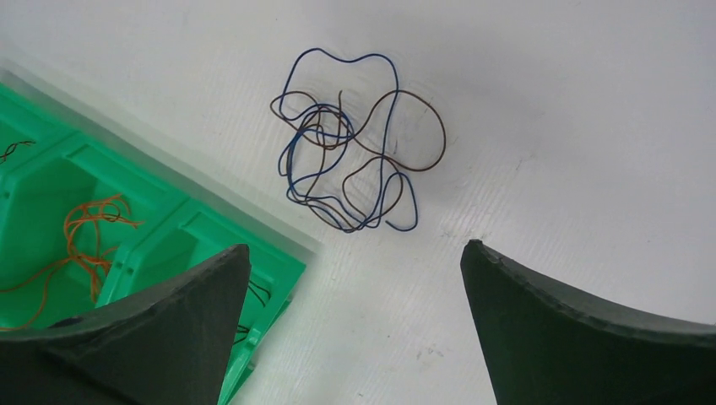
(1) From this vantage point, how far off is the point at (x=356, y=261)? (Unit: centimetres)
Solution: 33.4
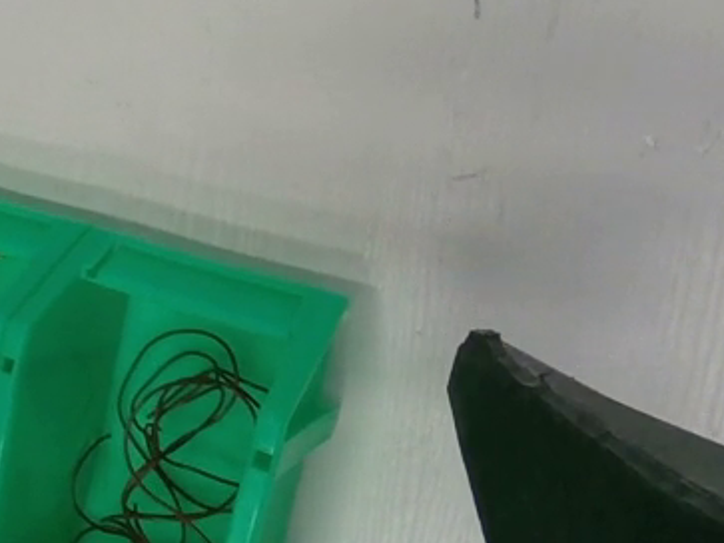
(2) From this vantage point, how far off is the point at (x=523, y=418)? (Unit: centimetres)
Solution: 12.2
